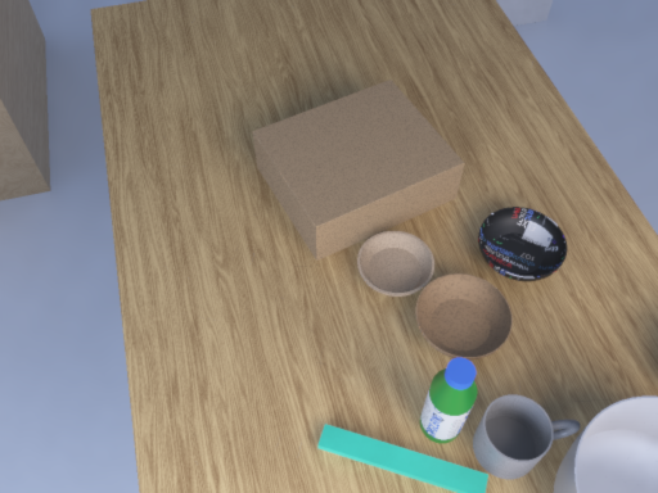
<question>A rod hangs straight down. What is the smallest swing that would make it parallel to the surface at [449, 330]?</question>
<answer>About 90 deg</answer>
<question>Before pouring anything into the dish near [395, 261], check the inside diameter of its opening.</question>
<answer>About 3.9 in</answer>
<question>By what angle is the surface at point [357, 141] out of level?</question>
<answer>About 0 deg</answer>
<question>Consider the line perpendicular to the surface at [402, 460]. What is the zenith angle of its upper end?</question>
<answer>About 0 deg</answer>
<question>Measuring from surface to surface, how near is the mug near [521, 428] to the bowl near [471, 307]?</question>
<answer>About 2.6 in</answer>
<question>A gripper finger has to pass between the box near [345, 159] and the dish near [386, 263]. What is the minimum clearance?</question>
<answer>About 0.6 in</answer>
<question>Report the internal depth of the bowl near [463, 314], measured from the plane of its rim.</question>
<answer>About 1.1 in</answer>
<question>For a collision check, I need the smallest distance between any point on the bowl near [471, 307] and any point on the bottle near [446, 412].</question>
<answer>About 2.0 in</answer>
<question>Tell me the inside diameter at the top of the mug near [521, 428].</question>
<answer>About 2.9 in</answer>
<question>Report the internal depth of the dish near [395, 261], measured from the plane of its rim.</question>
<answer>About 0.8 in</answer>
